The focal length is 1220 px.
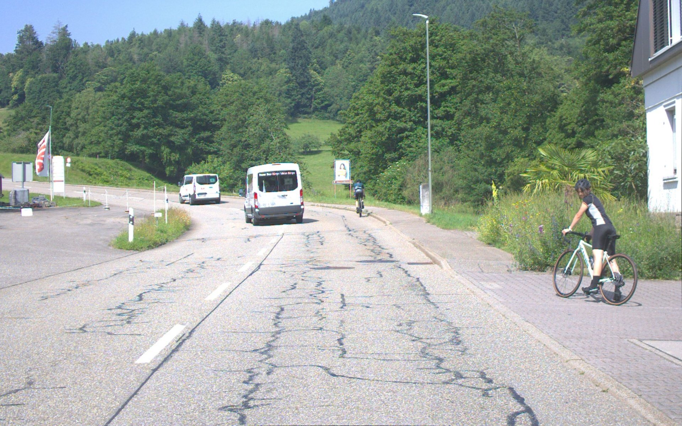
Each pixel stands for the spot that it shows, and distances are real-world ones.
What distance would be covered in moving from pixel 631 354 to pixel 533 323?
86.9 inches

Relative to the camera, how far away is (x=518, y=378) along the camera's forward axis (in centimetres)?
976

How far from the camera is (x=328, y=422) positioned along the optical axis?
7.87 metres

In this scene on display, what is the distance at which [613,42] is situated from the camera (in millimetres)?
79079

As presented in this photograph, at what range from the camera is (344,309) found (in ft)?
48.3

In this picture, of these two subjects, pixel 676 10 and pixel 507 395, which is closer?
pixel 507 395

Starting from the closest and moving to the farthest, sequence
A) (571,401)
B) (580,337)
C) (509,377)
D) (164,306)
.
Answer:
(571,401) < (509,377) < (580,337) < (164,306)

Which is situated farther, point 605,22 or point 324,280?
point 605,22

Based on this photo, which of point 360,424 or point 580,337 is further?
point 580,337

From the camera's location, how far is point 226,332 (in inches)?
491

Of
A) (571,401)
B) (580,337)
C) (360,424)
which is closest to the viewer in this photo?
(360,424)

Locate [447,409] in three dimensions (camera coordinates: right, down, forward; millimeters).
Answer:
(752, 1378, 8389)

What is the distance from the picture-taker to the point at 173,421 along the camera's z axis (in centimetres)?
786

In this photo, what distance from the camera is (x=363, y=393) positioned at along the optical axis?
29.5 feet

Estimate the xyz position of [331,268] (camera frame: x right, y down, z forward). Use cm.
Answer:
(-13, 105, 2135)

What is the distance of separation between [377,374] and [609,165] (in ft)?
57.4

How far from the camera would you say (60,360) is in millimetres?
10808

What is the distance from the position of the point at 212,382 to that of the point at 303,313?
4795 mm

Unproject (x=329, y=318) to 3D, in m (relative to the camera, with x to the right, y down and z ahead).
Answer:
(-0.11, 1.23, 13.80)

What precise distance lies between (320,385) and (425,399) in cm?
93

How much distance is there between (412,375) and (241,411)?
2.00 meters

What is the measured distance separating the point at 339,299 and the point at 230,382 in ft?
21.5

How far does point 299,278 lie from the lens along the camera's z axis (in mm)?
19342
